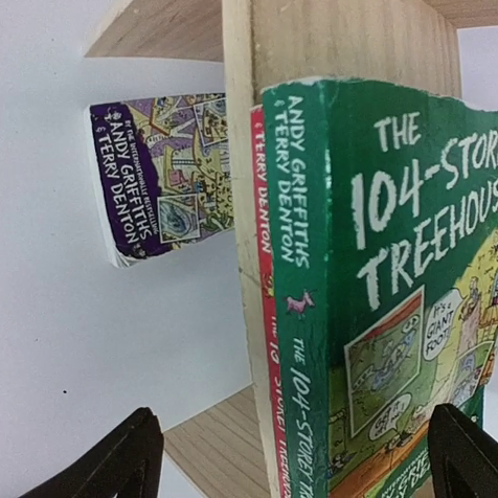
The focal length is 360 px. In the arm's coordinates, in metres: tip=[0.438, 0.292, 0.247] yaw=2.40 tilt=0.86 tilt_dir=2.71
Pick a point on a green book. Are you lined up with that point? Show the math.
Green book: pixel (399, 183)
Going straight down, the gripper lands at: (70, 270)
Error right in the image ≈ 0.025 m
Error up in the image ≈ 0.068 m
Image right, in the arm's axes = (cos(yaw), sin(yaw)) = (cos(2.40), sin(2.40)) = (-0.737, 0.675)
Image up, in the arm's axes = (-sin(yaw), cos(yaw)) = (-0.675, -0.737)
Move = error right * image right + error up * image up = 0.025 * (-0.737, 0.675) + 0.068 * (-0.675, -0.737) = (-0.064, -0.033) m
New position = tip + move = (0.438, 0.292) + (-0.064, -0.033) = (0.374, 0.259) m
Length of the move = sqrt((-0.064)^2 + (-0.033)^2) = 0.072 m
Lined up (within 0.02 m)? 0.072 >= 0.02, so no
